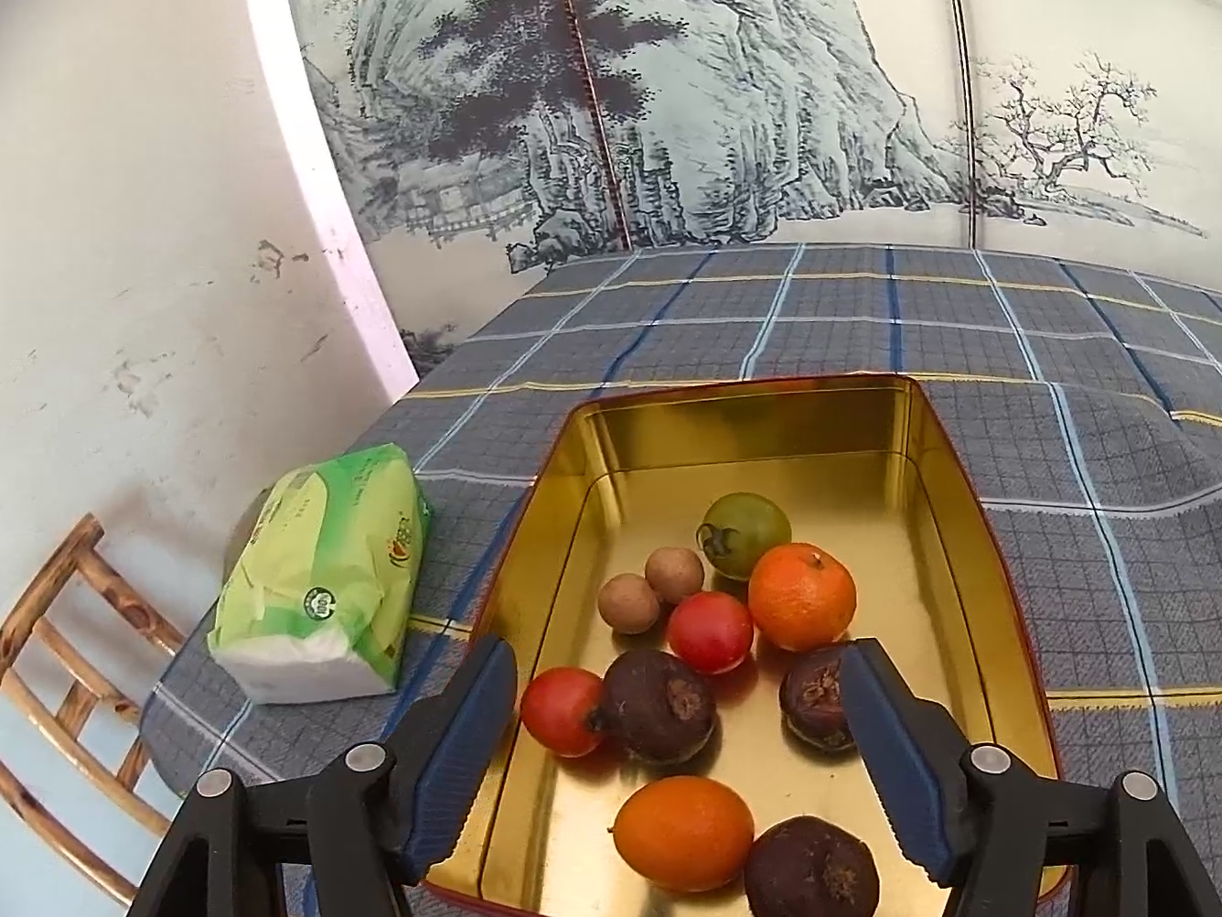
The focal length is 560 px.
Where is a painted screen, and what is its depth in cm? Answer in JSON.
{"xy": [720, 104], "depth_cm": 59.9}
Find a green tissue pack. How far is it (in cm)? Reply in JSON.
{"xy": [326, 572], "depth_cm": 21.7}
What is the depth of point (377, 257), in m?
0.845
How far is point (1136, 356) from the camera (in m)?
0.327
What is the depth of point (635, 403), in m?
0.284
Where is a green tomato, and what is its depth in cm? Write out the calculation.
Pixel: (744, 533)
Edge pixels: (708, 560), (773, 502)
Size in pixels = √((773 - 708)² + (560 - 502)²) = 87 px
Actual size ≈ 3.5 cm
Depth = focal length × actual size / size in pixels = 560 × 3.5 / 87 = 22.5 cm
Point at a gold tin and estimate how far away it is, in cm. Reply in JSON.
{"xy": [967, 516], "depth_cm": 19.4}
